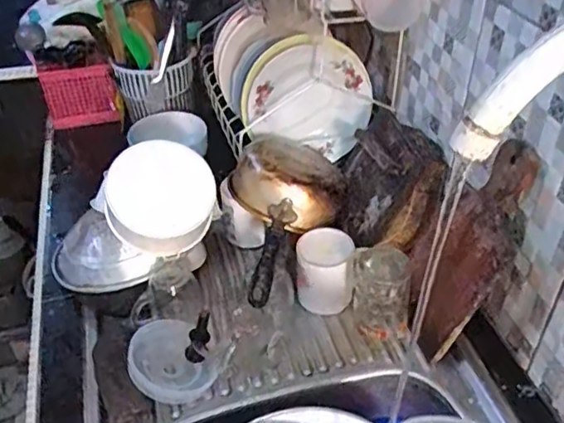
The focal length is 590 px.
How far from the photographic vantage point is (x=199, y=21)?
121.0 cm

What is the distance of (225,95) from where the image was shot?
114.2 centimetres

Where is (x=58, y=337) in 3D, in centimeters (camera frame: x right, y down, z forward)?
(-32.6, 18.4, 85.3)

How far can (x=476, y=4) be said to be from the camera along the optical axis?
718 mm

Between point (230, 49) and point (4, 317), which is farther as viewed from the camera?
point (4, 317)

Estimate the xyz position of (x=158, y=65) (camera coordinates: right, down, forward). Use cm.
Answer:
(-24.1, -28.5, 114.7)

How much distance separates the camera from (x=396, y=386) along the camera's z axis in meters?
0.782

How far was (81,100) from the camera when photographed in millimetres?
1312

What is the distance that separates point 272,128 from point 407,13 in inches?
11.06

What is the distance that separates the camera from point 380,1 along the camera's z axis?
87.2cm

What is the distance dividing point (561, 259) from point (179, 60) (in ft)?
2.727

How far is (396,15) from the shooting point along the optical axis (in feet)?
2.905

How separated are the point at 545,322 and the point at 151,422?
0.494 metres

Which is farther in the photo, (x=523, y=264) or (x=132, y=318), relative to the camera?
(x=132, y=318)

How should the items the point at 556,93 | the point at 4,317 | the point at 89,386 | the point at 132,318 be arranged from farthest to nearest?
the point at 4,317, the point at 132,318, the point at 89,386, the point at 556,93

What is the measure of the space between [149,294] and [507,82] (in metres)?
0.614

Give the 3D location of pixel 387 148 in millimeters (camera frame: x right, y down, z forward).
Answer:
(163, -98, 902)

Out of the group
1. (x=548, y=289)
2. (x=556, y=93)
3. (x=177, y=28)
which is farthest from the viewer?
(x=177, y=28)

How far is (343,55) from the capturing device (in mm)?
957

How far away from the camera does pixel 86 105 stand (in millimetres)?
1329

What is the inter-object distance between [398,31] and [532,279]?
427mm

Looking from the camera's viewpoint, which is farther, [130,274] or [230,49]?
[230,49]

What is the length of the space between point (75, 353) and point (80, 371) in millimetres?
38
